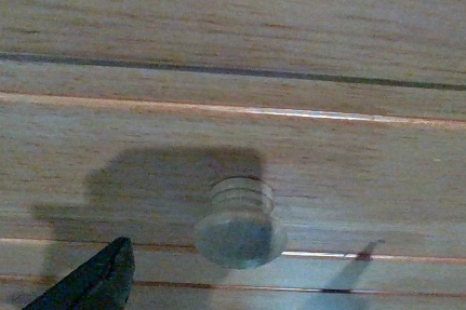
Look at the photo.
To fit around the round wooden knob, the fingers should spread 1.9 cm.
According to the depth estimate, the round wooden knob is 9.8 cm from the camera.
